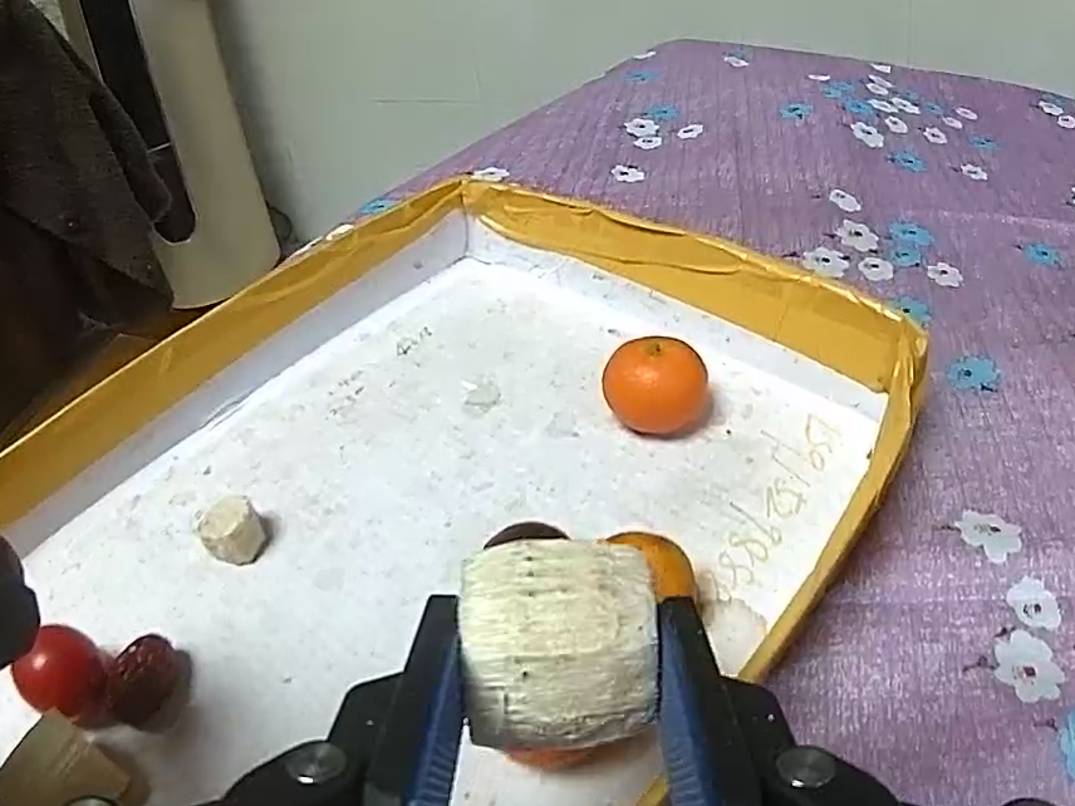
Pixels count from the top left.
Relative to the pale ribbed cylinder seen at (x=561, y=649), tell me if the red fruits seen at (x=101, y=671) is right or left in the image.
a. left b. right

a. left

In comparison to the pale ribbed cylinder seen at (x=561, y=649), how is the red fruits seen at (x=101, y=671) placed relative to the camera: farther or closer?
a. farther b. closer

a. farther

Is the pale ribbed cylinder seen at (x=561, y=649) wider than 0.04 meters across?
a. No b. Yes

a. No

